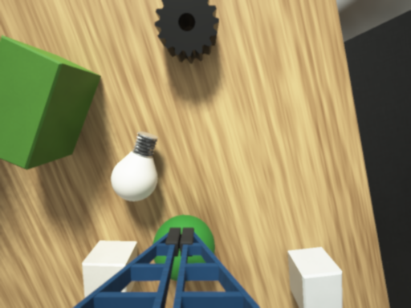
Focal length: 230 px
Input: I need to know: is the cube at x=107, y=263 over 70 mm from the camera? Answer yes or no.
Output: yes
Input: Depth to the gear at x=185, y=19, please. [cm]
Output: 14.3
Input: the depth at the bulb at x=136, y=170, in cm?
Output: 14.7
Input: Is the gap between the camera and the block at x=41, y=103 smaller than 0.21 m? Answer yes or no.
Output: yes
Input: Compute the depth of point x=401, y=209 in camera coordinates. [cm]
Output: 95.7
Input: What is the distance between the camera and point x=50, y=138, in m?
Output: 0.135
